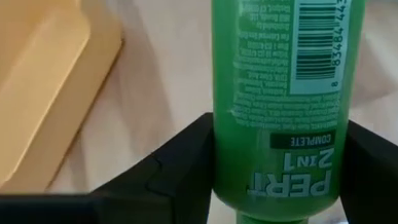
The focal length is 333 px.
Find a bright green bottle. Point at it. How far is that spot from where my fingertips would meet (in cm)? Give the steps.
Where the fingertips would meet: at (274, 128), depth ≈ 10.9 cm
Bright green bottle: at (288, 18), depth ≈ 7.3 cm
Forward = object depth − fingertip depth = 7.3 − 10.9 = -3.6 cm
Right of the fingertips ≈ 0.0 cm
Down from the fingertips ≈ -3.0 cm
Distance = √(forward² + right² + down²) = √((-3.6)² + 0.0² + (-3.0)²) = 4.7 cm
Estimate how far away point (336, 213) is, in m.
0.216
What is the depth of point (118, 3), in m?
0.346
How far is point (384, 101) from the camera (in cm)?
23.3
